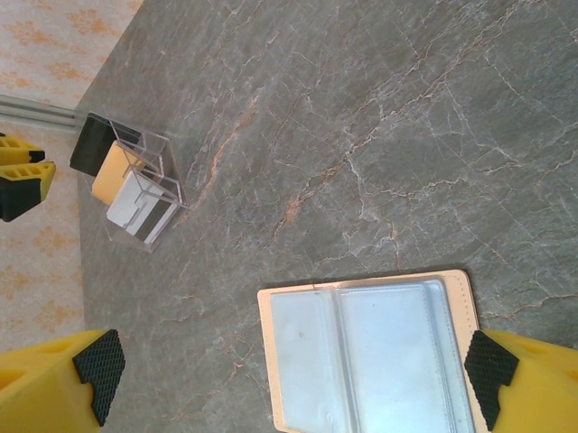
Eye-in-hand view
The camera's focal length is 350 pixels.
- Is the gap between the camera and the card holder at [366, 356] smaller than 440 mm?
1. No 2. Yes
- 2.
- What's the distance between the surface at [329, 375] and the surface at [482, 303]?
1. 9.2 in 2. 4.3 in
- 2.
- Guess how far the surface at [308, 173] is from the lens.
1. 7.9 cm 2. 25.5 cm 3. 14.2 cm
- 2.
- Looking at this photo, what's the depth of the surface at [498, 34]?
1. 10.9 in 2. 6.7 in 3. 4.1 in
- 2.
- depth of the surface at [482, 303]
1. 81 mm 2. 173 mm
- 2.
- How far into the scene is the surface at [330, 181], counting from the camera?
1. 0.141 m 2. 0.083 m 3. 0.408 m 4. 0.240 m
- 4.
